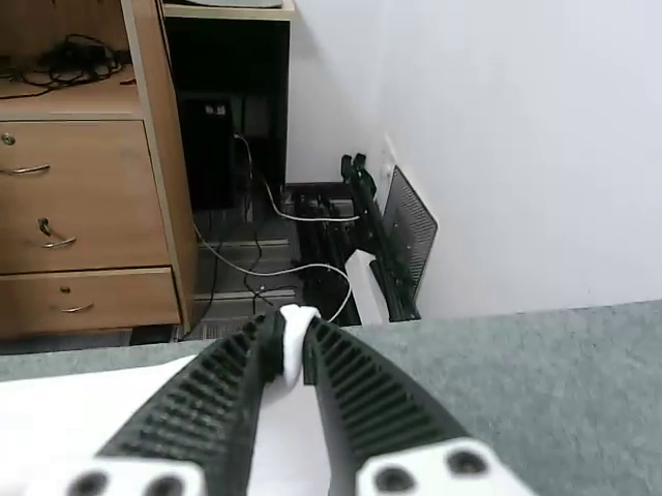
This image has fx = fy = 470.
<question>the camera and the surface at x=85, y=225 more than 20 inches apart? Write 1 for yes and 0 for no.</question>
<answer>1</answer>
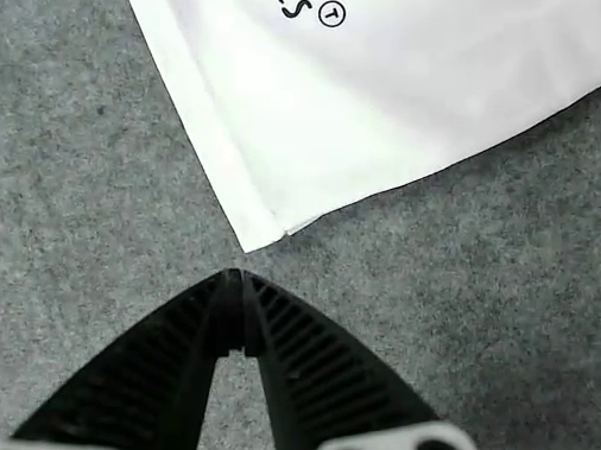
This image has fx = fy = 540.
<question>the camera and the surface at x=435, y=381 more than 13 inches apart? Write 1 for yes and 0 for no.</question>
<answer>0</answer>
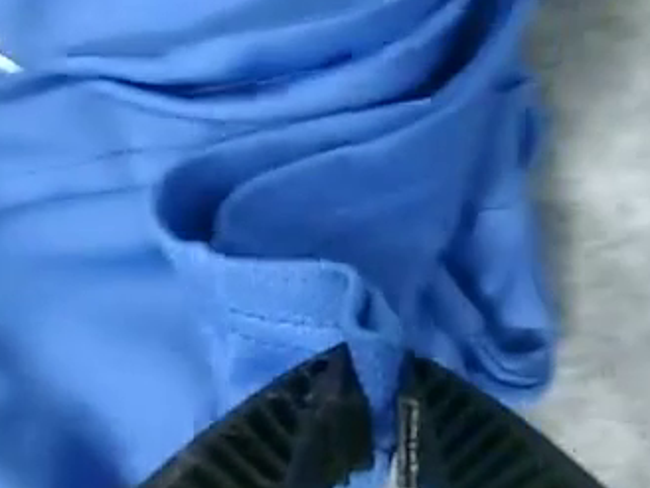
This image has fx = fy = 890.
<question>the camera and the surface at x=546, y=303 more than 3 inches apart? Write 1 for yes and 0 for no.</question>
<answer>1</answer>
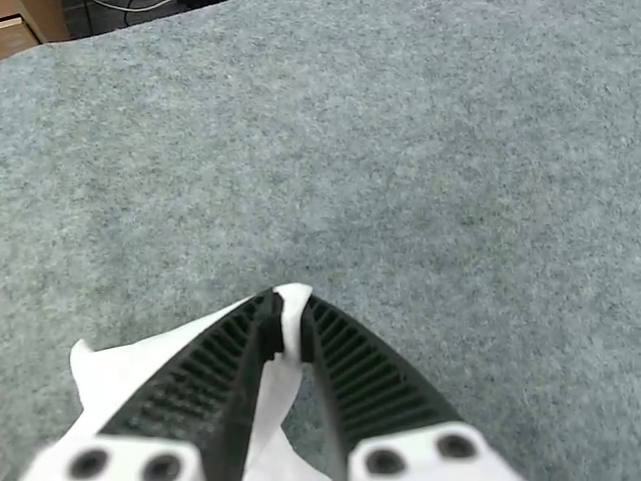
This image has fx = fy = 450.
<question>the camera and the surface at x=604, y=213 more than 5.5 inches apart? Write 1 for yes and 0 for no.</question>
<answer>1</answer>
